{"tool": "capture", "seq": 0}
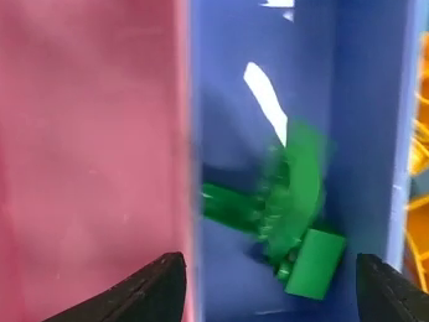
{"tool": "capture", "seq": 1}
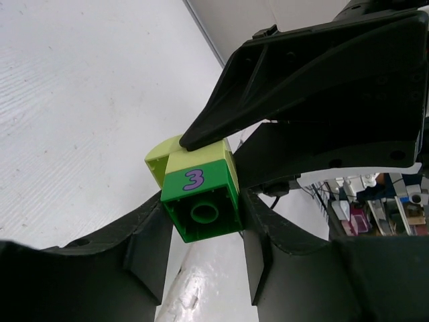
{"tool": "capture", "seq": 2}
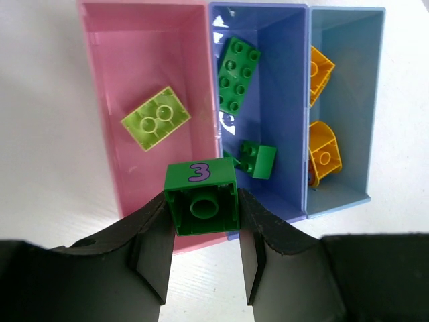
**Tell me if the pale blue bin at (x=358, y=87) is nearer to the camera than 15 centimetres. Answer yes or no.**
No

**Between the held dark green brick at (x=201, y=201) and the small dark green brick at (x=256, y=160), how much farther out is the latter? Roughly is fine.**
Approx. 11 centimetres

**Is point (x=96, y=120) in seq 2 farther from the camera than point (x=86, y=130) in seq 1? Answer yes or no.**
No

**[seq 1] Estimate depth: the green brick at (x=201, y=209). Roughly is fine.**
Approx. 13 centimetres

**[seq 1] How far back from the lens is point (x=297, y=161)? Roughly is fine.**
Approx. 16 centimetres

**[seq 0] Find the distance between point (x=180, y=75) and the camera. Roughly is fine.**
Approx. 15 centimetres

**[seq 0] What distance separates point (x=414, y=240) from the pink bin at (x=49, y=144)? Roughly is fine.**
Approx. 17 centimetres

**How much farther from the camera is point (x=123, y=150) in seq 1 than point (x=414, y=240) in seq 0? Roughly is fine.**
17 centimetres

